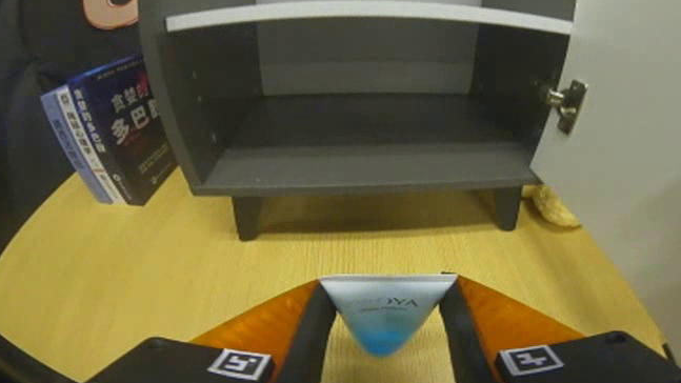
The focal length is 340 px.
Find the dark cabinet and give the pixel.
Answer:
(362, 28)

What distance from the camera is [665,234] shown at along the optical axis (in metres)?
0.160

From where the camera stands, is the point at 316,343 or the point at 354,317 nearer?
the point at 316,343

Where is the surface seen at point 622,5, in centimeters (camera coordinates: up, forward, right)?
(16.5, 16.1, 21.5)

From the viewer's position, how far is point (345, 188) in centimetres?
34.6

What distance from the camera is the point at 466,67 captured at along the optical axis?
535 mm

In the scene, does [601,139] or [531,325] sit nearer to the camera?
[531,325]

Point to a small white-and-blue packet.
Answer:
(386, 315)

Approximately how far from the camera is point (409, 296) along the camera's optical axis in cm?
14.6

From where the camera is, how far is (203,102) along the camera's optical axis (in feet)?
1.101

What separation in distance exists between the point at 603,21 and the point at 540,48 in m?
0.121

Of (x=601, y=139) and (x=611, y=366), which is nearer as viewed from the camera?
(x=611, y=366)

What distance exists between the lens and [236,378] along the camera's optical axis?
7.5 centimetres

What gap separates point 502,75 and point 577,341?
1.504 ft

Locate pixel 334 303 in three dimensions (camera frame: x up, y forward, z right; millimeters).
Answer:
(-60, 154, -4)

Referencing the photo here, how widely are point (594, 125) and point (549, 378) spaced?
0.268 meters

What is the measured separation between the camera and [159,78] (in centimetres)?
25.1

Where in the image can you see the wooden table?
[125, 270]

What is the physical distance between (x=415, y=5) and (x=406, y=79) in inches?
13.21

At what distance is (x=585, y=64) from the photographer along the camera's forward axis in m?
0.230
